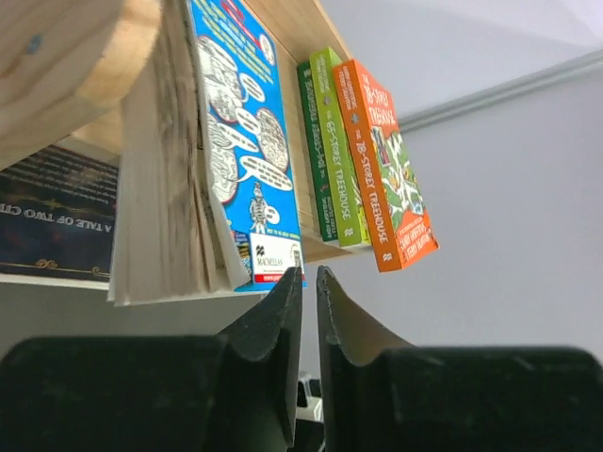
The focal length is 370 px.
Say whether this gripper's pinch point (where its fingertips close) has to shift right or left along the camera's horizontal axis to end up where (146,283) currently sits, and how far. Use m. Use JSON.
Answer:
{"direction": "left", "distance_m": 0.070}

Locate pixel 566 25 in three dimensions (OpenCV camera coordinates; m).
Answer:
(0.520, -0.401, 0.727)

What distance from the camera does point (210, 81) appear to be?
0.19m

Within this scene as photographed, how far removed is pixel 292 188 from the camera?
0.881ft

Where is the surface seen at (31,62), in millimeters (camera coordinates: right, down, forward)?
(-110, -66, 146)

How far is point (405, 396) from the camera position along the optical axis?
3.0 centimetres

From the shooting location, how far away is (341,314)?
0.09 meters

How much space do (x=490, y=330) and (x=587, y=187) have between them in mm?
373

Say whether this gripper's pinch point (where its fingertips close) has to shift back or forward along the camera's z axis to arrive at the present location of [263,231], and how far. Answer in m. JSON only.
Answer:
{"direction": "forward", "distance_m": 0.066}

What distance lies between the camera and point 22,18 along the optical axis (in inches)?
6.26

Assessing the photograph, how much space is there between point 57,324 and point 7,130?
18.86 inches

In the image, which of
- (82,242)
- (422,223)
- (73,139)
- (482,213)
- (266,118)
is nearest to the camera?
(73,139)

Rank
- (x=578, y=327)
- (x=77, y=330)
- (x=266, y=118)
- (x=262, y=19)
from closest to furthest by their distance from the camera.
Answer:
(x=266, y=118) < (x=262, y=19) < (x=77, y=330) < (x=578, y=327)

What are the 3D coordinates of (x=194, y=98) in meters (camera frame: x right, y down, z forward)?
(-0.055, -0.063, 0.179)

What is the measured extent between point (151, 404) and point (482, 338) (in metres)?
0.92

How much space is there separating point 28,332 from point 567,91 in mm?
1138

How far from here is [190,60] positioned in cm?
18.3

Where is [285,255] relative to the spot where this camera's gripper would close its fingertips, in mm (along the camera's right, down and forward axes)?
(-14, -1, 84)

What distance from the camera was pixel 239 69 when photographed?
0.746 feet

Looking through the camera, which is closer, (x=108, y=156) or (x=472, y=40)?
(x=108, y=156)

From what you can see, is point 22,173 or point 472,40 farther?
point 472,40

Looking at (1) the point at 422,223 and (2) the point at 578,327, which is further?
(2) the point at 578,327

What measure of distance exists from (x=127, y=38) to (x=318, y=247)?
0.915 feet

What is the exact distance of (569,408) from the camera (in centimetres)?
2.9

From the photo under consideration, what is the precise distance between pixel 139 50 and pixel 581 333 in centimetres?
91.0

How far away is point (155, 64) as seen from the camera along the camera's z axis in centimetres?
18.2

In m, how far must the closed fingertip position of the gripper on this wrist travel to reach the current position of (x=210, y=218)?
0.05
